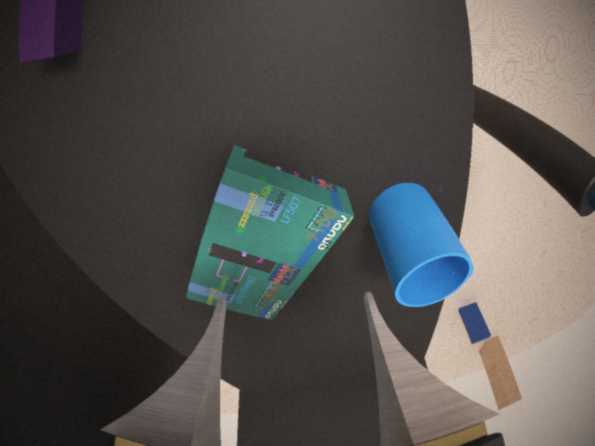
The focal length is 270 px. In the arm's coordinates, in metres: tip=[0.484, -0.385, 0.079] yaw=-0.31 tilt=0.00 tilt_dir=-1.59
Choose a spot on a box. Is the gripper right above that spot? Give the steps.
Box: pixel (265, 234)
Spot straight below the gripper: (289, 158)
Error right in the picture ≈ -0.021 m
Error up in the picture ≈ -0.046 m
Picture right, in the arm's axes = (cos(yaw), sin(yaw)) = (cos(-0.31), sin(-0.31)) = (0.952, -0.305)
Picture up, in the arm's axes = (-sin(yaw), cos(yaw)) = (0.305, 0.952)
Move = error right × picture right + error up × picture up = -0.021 × (0.952, -0.305) + (-0.046) × (0.305, 0.952) = (-0.034, -0.037) m
Target = tip + move = (0.484, -0.385) + (-0.034, -0.037) = (0.450, -0.422) m
Distance to move = √((-0.034)² + (-0.037)²) = 0.050 m
Lined up (within 0.02 m)? 0.050 ≥ 0.02, so no
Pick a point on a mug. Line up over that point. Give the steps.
Mug: pixel (417, 243)
Spot straight below the gripper: (289, 158)
Error right in the picture ≈ 0.089 m
Error up in the picture ≈ -0.030 m
Picture right, in the arm's axes = (cos(yaw), sin(yaw)) = (cos(-0.31), sin(-0.31)) = (0.952, -0.305)
Picture up, in the arm's axes = (-sin(yaw), cos(yaw)) = (0.305, 0.952)
Move = error right × picture right + error up × picture up = 0.089 × (0.952, -0.305) + (-0.030) × (0.305, 0.952) = (0.076, -0.056) m
Target = tip + move = (0.484, -0.385) + (0.076, -0.056) = (0.560, -0.441) m
Distance to move = √(0.076² + (-0.056)²) = 0.094 m
Already lined up (within 0.02 m)? 0.094 ≥ 0.02, so no
